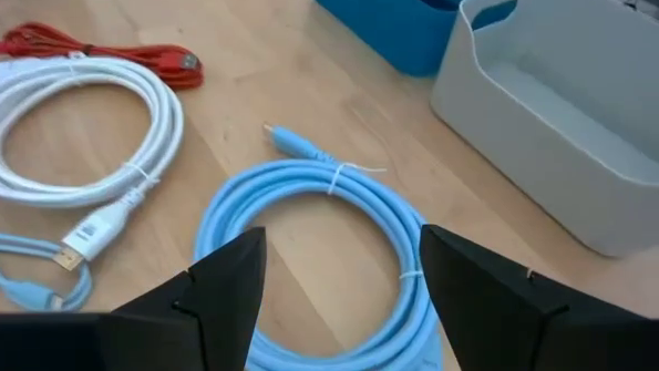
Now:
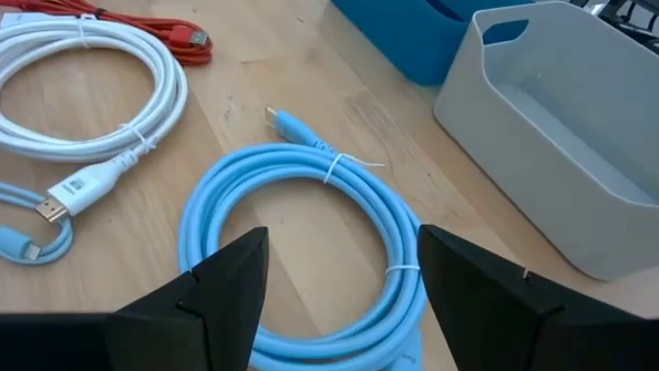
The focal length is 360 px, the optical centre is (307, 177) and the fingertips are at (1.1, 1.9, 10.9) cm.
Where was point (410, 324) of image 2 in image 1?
[428, 331]
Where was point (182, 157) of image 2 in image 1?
[187, 186]
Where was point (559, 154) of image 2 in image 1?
[560, 140]
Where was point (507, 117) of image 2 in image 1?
[505, 107]
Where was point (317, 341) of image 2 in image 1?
[340, 359]
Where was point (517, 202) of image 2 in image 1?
[524, 189]
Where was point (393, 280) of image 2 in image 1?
[407, 287]
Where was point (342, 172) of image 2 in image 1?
[346, 182]
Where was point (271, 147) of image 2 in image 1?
[273, 166]
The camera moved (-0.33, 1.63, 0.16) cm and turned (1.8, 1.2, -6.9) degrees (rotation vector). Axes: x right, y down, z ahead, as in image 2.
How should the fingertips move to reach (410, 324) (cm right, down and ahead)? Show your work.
In image 1: (428, 331)
Lens distortion: small
Without the rotation = (428, 331) rotated by (-1.8, -1.2, 6.9) degrees = (401, 357)
Shift in y = 357 − 324 = 33 px
Pixels from centre = 357 − 177 = 180 px
Depth = (focal length × move down − pixels from centre × move ahead) ÷ shift = (360 × 1.63 − 180 × 0.16) ÷ 33 = (586.8 − 28.8) ÷ 33 = 558 ÷ 33 = 16.9 cm
Right of the camera = (x − centre x) × depth ÷ focal length = (410 − 307) × 16.9 ÷ 360 = 4.8 cm
Down from the camera = (y − centre y) × depth ÷ focal length = (324 − 177) × 16.9 ÷ 360 = 6.9 cm
From the fingertips = (right, down, depth) − fingertips = (4.8, 6.9, 16.9) − (1.1, 1.9, 10.9) = (3.7, 5.0, 6.0) cm
If I closed now, would that point be between the fingertips? no
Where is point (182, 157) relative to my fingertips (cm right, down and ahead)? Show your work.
In image 1: (187, 186)
Lens distortion: small
Without the rotation = (187, 186) rotated by (-1.8, -1.2, 6.9) degrees = (178, 182)
Shift in y = 182 − 157 = 25 px
Pixels from centre = 182 − 177 = 5 px
Depth = (focal length × move down − pixels from centre × move ahead) ÷ shift = (360 × 1.63 − 5 × 0.16) ÷ 25 = (586.8 − 0.8) ÷ 25 = 586 ÷ 25 = 23.4 cm
Right of the camera = (x − centre x) × depth ÷ focal length = (182 − 307) × 23.4 ÷ 360 = -8.1 cm
Down from the camera = (y − centre y) × depth ÷ focal length = (157 − 177) × 23.4 ÷ 360 = -1.3 cm
From the fingertips = (right, down, depth) − fingertips = (-8.1, -1.3, 23.4) − (1.1, 1.9, 10.9) = (-9.2, -3.2, 12.5) cm
If I closed now, would that point be between the fingertips? no
